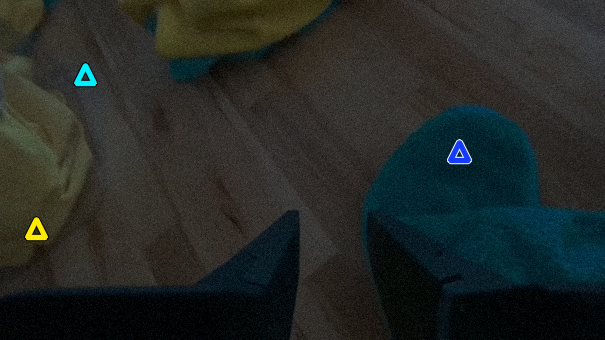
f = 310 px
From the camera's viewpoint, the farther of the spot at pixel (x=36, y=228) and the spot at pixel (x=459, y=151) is the spot at pixel (x=36, y=228).
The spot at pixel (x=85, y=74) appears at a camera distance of 360 mm.
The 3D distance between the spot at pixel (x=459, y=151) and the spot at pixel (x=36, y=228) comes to 348 mm.
